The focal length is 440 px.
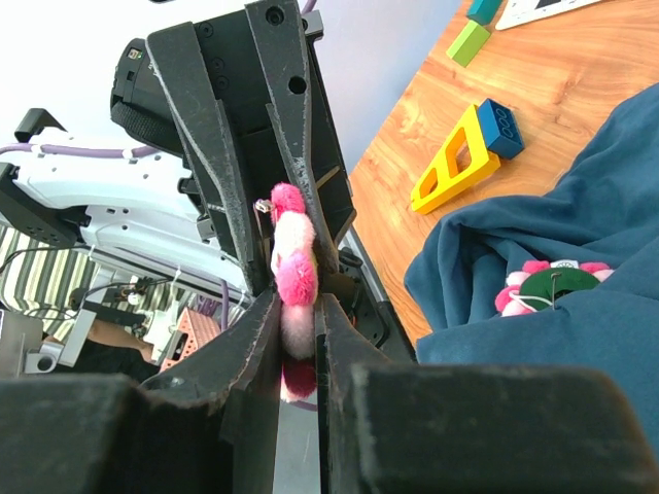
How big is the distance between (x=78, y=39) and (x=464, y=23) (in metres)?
0.56

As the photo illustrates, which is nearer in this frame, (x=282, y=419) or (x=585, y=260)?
(x=585, y=260)

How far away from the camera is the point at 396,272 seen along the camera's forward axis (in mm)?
543

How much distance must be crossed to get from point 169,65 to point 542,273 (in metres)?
0.23

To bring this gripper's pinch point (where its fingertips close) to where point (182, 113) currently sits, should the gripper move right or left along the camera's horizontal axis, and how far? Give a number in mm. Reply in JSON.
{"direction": "left", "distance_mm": 48}

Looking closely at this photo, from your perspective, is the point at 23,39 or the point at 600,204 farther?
the point at 23,39

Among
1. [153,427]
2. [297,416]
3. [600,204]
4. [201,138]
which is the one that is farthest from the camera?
[297,416]

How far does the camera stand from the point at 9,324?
682 mm

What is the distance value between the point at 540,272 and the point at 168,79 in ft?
0.73

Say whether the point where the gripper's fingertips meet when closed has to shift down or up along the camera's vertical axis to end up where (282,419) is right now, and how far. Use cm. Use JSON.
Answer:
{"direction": "down", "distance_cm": 23.4}

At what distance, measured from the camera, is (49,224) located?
426 millimetres

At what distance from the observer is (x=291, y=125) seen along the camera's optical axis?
16.7 centimetres

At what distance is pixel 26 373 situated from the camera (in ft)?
2.54

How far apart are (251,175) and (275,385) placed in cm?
11.0

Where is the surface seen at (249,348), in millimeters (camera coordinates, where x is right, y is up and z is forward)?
(-17, -21, 92)

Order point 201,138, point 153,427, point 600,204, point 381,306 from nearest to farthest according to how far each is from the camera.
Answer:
point 153,427
point 201,138
point 600,204
point 381,306

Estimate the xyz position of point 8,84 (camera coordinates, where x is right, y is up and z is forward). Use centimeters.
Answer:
(-47.6, 24.1, 63.5)

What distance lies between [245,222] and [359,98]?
2.179 feet

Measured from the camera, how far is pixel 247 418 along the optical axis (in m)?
0.08

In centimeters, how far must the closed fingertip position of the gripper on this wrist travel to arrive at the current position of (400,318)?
37.0

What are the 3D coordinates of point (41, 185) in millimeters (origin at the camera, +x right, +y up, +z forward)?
(-255, 54, 381)

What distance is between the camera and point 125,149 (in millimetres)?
369

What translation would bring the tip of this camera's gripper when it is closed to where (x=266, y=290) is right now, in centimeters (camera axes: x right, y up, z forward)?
(-1.0, 0.4, -1.2)

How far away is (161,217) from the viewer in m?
0.46

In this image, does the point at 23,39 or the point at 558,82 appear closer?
the point at 558,82

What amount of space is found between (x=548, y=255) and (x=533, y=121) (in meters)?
0.21

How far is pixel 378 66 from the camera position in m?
0.74
